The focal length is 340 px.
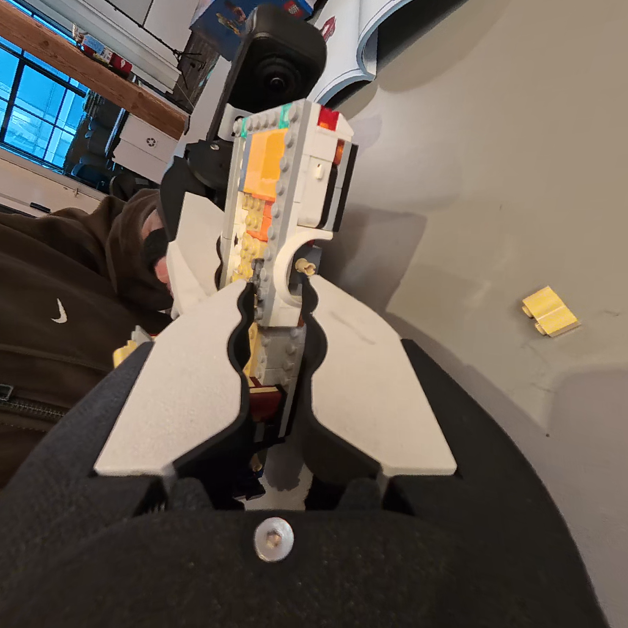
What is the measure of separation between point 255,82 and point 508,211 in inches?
5.79

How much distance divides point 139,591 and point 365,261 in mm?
192

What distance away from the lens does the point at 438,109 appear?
20.4cm

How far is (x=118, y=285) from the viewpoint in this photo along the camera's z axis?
34.8 centimetres

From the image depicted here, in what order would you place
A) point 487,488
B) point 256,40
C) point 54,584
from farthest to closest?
point 256,40 → point 487,488 → point 54,584

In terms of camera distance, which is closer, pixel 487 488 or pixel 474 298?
pixel 487 488

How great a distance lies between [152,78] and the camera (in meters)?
4.47

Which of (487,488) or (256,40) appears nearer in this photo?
(487,488)

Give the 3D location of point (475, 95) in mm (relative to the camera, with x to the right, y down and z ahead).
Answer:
(85, -119, 189)

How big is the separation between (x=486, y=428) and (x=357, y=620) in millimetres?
45

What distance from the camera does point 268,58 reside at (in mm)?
170

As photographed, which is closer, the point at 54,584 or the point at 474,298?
the point at 54,584

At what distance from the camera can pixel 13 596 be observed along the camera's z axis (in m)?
0.04

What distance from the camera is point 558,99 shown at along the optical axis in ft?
0.52

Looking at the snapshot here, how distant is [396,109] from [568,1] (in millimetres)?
91

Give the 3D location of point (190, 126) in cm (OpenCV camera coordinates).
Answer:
(-25.0, -37.7, 64.2)

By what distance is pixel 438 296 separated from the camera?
0.17 m

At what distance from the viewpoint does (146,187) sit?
3906mm

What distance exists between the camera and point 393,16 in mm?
260

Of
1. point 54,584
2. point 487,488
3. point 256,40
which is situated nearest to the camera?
point 54,584

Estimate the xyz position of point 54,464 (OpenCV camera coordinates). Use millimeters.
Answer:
(-49, 28, 60)

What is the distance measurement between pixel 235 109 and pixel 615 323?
8.30 inches

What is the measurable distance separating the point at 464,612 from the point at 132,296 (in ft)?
1.27
